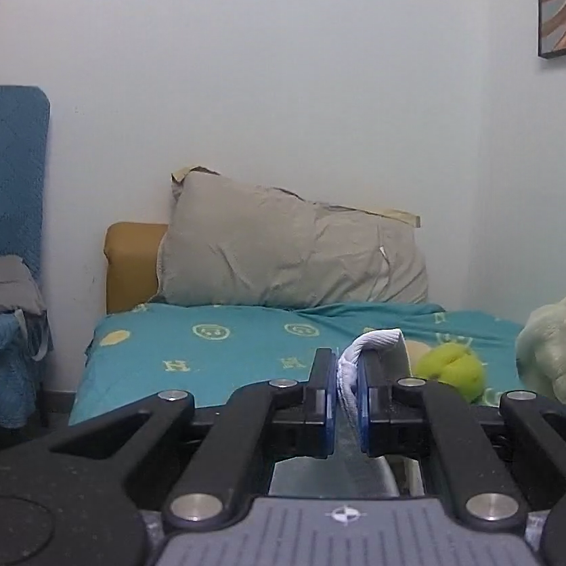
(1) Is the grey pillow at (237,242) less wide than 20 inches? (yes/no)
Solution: Yes.
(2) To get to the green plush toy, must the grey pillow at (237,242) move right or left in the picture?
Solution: right
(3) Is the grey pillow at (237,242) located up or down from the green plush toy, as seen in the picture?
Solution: up
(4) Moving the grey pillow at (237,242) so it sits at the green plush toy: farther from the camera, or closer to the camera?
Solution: closer
